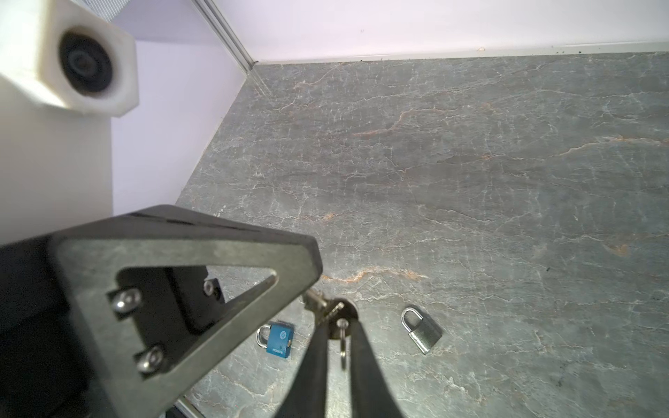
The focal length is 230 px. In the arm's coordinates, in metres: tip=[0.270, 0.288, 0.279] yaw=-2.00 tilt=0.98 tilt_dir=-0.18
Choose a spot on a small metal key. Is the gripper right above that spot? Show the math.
Small metal key: at (341, 307)
Where the gripper would land: (335, 335)
Offset right in the picture ≈ 0.003 m
Offset up in the picture ≈ 0.009 m
Picture right, in the arm's axes = (cos(yaw), sin(yaw)) = (cos(-2.00), sin(-2.00)) = (-0.416, -0.909)
Picture up, in the arm's axes = (-sin(yaw), cos(yaw)) = (0.909, -0.416)
Move = offset right · picture right + offset up · picture up = 0.003 · (-0.416, -0.909) + 0.009 · (0.909, -0.416) = (0.007, -0.006) m
Target = tip + move = (0.270, 0.288) + (0.007, -0.006) = (0.277, 0.282) m
Distance to move = √(0.007² + (-0.006)²) = 0.009 m
Lined up (within 0.02 m)? 0.009 < 0.02, so yes
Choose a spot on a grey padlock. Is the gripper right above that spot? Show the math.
Grey padlock: at (423, 331)
Where the gripper would land: (335, 335)
Offset right in the picture ≈ 0.028 m
Offset up in the picture ≈ -0.003 m
Picture right, in the arm's axes = (cos(yaw), sin(yaw)) = (cos(-2.00), sin(-2.00)) = (-0.416, -0.909)
Picture up, in the arm's axes = (-sin(yaw), cos(yaw)) = (0.909, -0.416)
Move = offset right · picture right + offset up · picture up = 0.028 · (-0.416, -0.909) + (-0.003) · (0.909, -0.416) = (-0.014, -0.024) m
Target = tip + move = (0.270, 0.288) + (-0.014, -0.024) = (0.256, 0.264) m
Distance to move = √((-0.014)² + (-0.024)²) = 0.028 m
Lined up (within 0.02 m)? 0.028 ≥ 0.02, so no
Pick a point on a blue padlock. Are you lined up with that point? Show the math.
Blue padlock: at (279, 340)
Where the gripper would land: (335, 335)
Offset right in the picture ≈ -0.181 m
Offset up in the picture ≈ -0.013 m
Picture right, in the arm's axes = (cos(yaw), sin(yaw)) = (cos(-2.00), sin(-2.00)) = (-0.416, -0.909)
Picture up, in the arm's axes = (-sin(yaw), cos(yaw)) = (0.909, -0.416)
Move = offset right · picture right + offset up · picture up = -0.181 · (-0.416, -0.909) + (-0.013) · (0.909, -0.416) = (0.063, 0.170) m
Target = tip + move = (0.270, 0.288) + (0.063, 0.170) = (0.333, 0.458) m
Distance to move = √(0.063² + 0.170²) = 0.181 m
Lined up (within 0.02 m)? 0.181 ≥ 0.02, so no
